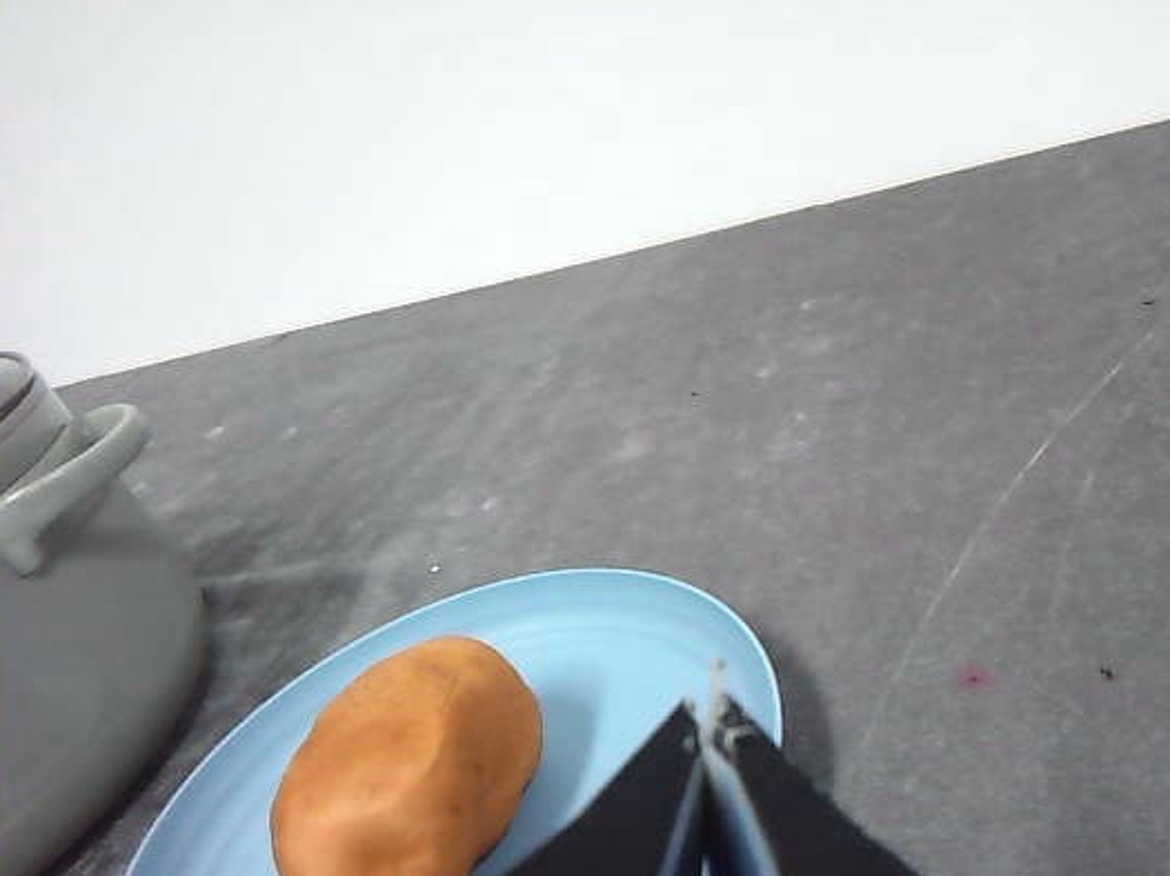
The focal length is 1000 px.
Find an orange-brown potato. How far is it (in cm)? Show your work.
Pixel: (408, 777)
Edge pixels: (314, 728), (495, 842)
Apparent span = √((495 - 314)² + (842 - 728)²) = 214 px
True span ≈ 5.8 cm
Depth = focal length · true span / apparent span = 1000 · 5.8 / 214 = 27.1 cm
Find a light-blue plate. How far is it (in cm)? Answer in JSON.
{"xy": [610, 645], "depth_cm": 35.5}
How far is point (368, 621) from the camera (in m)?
0.426
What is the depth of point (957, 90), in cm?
68.4
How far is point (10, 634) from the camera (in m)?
0.313
